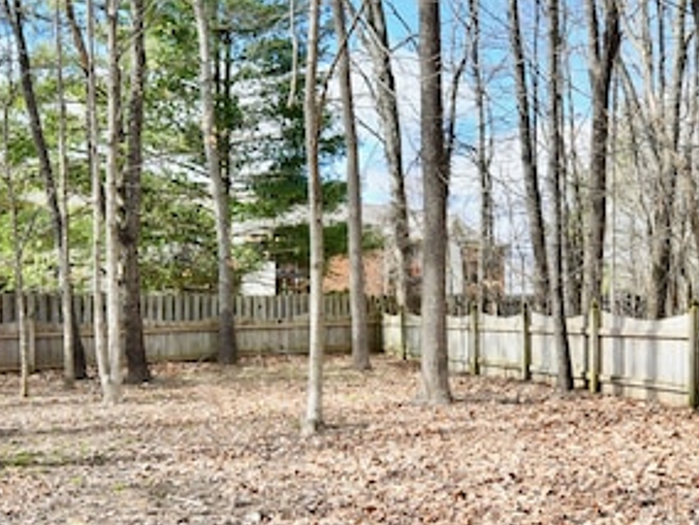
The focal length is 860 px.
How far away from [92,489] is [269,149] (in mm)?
14753

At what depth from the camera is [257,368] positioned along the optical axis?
1725 cm

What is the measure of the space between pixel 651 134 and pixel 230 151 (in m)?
9.66

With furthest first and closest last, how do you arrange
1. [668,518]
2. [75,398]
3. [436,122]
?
1. [75,398]
2. [436,122]
3. [668,518]

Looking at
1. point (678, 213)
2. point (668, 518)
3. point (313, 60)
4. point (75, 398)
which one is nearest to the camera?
point (668, 518)

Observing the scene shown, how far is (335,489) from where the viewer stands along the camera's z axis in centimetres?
581

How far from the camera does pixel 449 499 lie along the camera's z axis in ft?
17.6

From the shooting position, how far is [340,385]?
13019 millimetres

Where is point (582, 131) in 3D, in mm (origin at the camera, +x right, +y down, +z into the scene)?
(4797, -2651, 17587)

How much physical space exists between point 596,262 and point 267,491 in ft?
22.3

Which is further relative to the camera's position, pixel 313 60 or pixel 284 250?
pixel 284 250

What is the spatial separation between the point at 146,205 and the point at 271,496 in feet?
48.8

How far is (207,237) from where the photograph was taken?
20510mm

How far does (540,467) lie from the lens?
20.3 feet

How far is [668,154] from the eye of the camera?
1400 cm

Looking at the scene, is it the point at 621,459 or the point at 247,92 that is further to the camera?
the point at 247,92

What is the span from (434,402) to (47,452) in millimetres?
4346

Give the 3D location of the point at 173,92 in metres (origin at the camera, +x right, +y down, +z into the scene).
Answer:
(-3.90, -3.75, 19.76)

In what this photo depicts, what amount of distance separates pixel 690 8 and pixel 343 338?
39.6ft

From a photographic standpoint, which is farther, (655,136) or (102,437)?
(655,136)

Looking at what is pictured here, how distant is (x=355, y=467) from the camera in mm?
6562

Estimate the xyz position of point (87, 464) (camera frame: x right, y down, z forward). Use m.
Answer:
(-2.15, 1.68, 7.08)

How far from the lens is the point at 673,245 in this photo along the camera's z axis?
51.3 ft
